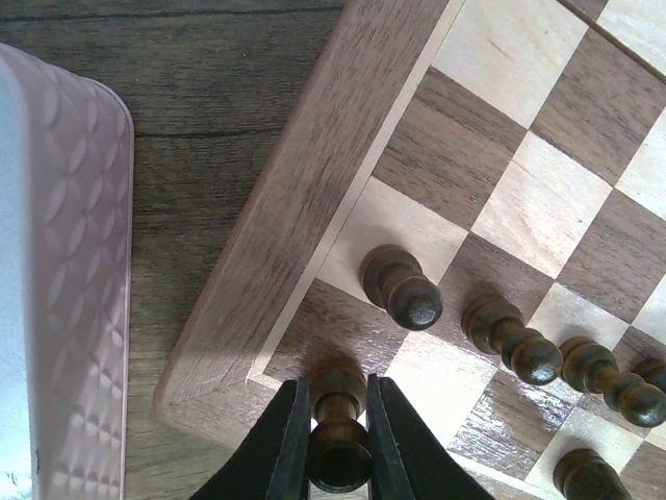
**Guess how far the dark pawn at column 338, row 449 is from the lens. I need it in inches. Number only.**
3.1

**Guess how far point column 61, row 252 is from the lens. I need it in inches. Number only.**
3.2

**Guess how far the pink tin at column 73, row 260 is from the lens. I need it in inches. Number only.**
3.4

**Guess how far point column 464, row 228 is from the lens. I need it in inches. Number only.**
4.2

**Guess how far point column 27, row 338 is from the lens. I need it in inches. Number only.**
2.9

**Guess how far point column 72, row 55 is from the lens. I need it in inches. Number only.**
4.3

